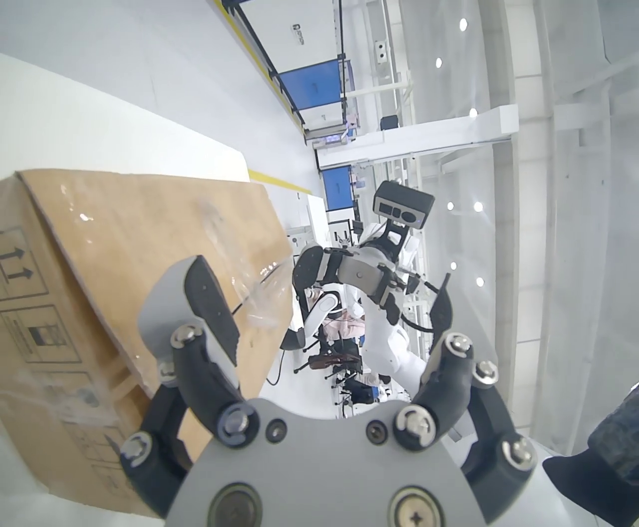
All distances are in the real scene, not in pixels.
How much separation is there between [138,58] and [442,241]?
6602mm

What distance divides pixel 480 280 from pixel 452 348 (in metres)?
6.53

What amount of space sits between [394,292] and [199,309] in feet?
0.75

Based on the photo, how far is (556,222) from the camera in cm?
398.4

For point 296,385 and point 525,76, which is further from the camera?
point 525,76

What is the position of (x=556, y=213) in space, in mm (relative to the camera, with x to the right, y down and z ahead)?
(4029, -880, 3949)

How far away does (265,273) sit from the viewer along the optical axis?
29.0 centimetres

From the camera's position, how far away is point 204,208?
0.21m

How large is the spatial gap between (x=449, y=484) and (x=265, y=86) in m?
3.99

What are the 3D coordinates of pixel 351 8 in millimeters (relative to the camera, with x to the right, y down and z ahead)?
(495, -5184, 4495)

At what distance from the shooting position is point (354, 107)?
218.13 inches

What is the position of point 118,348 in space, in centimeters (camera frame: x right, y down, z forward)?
(-10.8, 4.4, 11.8)

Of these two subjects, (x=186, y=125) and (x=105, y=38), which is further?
(x=186, y=125)

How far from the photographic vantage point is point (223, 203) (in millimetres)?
245

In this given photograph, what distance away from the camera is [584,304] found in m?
3.62

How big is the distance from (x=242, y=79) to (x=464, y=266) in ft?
19.52

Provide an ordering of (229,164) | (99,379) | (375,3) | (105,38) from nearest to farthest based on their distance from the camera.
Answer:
(99,379) < (229,164) < (105,38) < (375,3)

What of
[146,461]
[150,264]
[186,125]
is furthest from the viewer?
[186,125]

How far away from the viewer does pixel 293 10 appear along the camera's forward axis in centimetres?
233.2

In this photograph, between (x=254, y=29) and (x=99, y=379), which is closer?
(x=99, y=379)

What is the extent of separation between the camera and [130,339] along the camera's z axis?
0.409 ft

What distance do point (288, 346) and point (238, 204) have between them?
2.00m

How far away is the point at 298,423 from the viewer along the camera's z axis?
60mm
